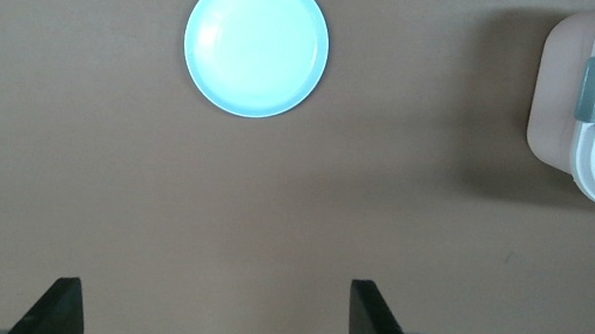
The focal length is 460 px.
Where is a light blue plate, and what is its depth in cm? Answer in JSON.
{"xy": [257, 40], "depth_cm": 59.6}
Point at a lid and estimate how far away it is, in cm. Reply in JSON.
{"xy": [594, 145], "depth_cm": 45.2}
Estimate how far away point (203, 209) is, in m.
0.64
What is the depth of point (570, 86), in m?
0.50
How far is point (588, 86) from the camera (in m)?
0.45
